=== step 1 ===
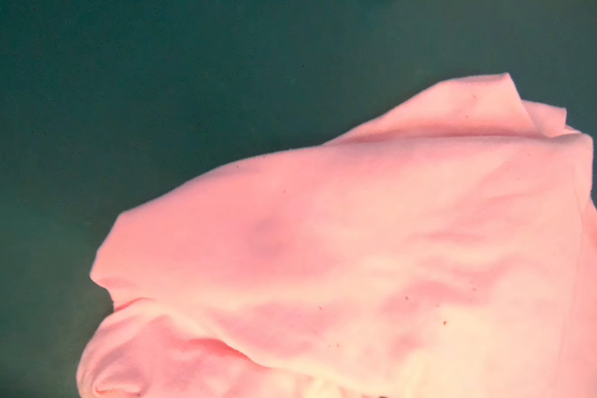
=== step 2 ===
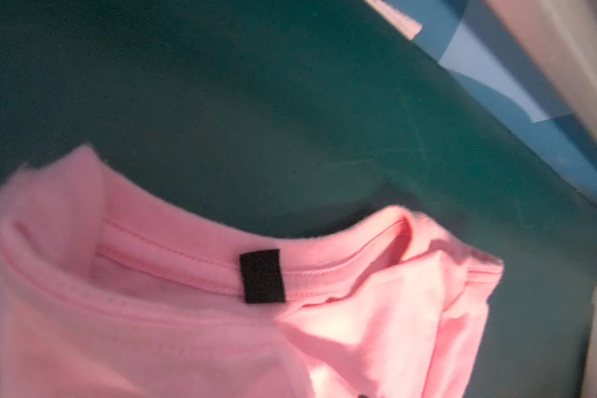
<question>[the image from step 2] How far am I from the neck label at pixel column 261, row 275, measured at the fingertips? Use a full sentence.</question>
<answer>The gap between the jaw tips and the neck label at pixel column 261, row 275 is about 3.9 centimetres.</answer>
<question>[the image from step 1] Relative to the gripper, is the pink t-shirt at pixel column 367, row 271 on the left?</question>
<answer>No.</answer>
